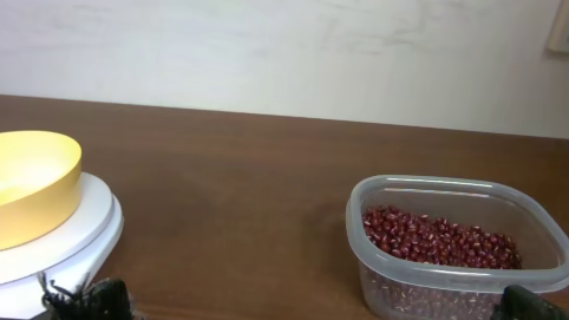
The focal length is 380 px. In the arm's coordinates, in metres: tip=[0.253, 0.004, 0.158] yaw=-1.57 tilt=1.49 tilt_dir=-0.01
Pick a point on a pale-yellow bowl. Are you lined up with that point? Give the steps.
Pale-yellow bowl: pixel (11, 171)
Where the gripper would land if lowered straight down: below the image
Offset right in the image: about -0.261 m
Offset up in the image: about 0.217 m
Image right, in the arm's axes = (cos(yaw), sin(yaw)) = (cos(-1.57), sin(-1.57)) = (0.001, -1.000)
Image up, in the arm's axes = (-sin(yaw), cos(yaw)) = (1.000, 0.001)
Move = offset right * image right + offset up * image up = -0.261 * (0.001, -1.000) + 0.217 * (1.000, 0.001) = (0.217, 0.261) m
New position = tip + move = (0.253, 0.004) + (0.217, 0.261) = (0.470, 0.265) m
Length of the move = sqrt(0.217^2 + 0.261^2) = 0.339 m
Lined up (within 0.02 m)? 0.339 >= 0.02, so no
